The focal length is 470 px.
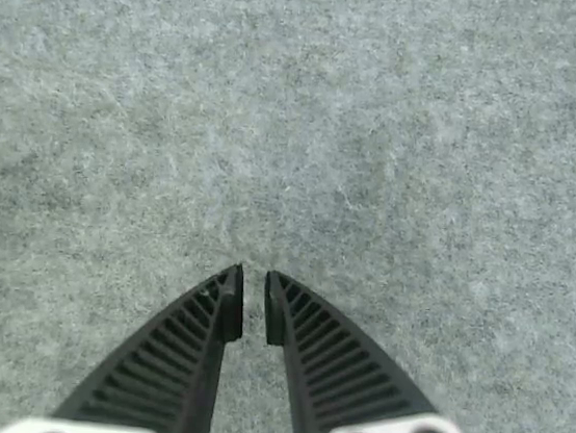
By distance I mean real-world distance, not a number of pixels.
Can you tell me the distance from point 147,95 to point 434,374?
18.4 cm

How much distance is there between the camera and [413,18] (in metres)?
0.27

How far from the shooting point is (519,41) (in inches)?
10.70

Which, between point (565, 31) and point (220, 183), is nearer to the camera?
point (220, 183)

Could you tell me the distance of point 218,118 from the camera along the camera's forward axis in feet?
0.75

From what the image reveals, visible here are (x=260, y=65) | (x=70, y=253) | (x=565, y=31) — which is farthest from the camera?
(x=565, y=31)

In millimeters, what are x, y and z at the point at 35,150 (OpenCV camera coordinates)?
(-112, -29, 209)

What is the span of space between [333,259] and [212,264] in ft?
0.18

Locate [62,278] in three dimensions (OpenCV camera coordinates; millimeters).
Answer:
(-93, 26, 196)

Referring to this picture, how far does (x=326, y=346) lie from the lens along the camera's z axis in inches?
4.21

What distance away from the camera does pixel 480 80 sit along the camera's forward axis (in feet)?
0.85

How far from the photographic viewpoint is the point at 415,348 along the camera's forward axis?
8.22 inches

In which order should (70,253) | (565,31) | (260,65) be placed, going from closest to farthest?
(70,253) → (260,65) → (565,31)

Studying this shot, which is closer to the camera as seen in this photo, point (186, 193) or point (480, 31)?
point (186, 193)

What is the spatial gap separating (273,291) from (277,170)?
105mm

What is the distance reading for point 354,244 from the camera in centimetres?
21.9

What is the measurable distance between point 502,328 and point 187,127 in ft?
0.57

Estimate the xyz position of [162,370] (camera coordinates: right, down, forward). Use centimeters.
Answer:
(-2.5, 3.0, 9.4)

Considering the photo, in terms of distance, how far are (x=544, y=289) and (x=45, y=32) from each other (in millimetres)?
271

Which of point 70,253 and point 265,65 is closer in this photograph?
point 70,253

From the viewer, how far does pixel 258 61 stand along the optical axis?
0.789 ft

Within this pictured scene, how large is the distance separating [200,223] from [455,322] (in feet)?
0.41

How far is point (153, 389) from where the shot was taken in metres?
0.09
